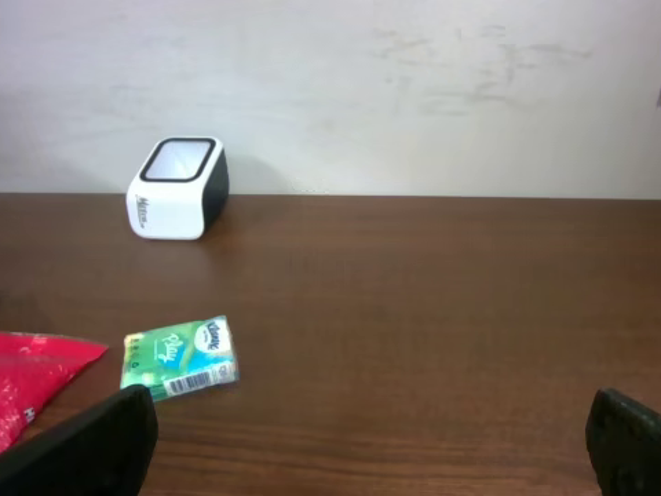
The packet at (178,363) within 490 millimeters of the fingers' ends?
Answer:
Yes.
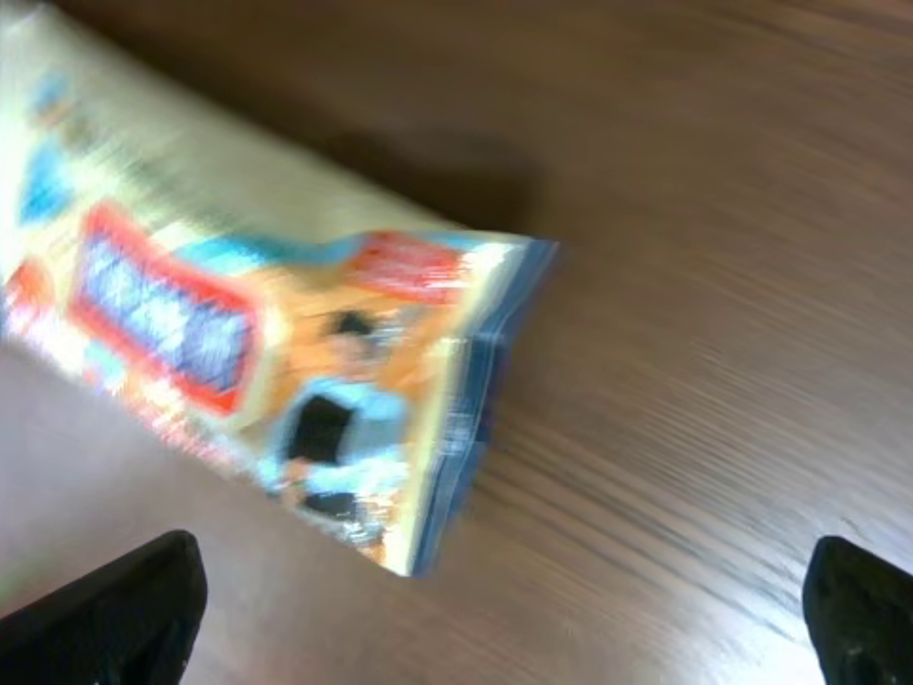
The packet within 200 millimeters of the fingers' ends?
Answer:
Yes.
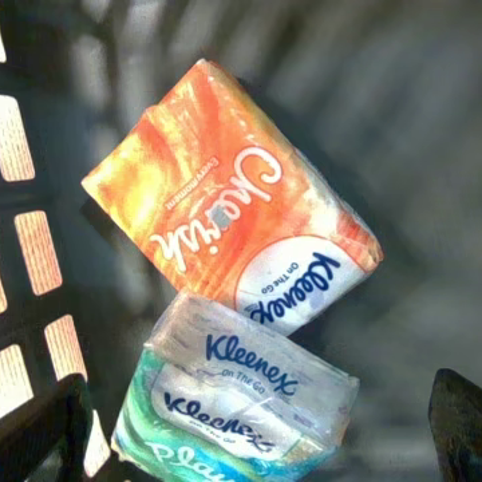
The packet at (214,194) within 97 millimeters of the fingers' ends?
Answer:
Yes.
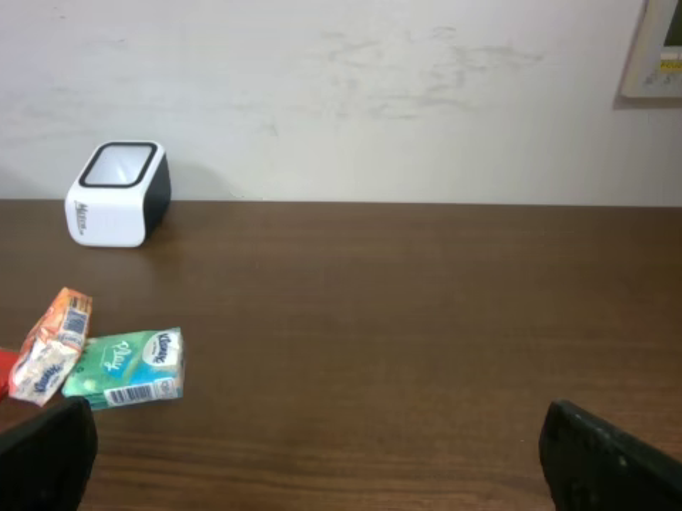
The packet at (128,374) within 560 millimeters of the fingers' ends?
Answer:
Yes.
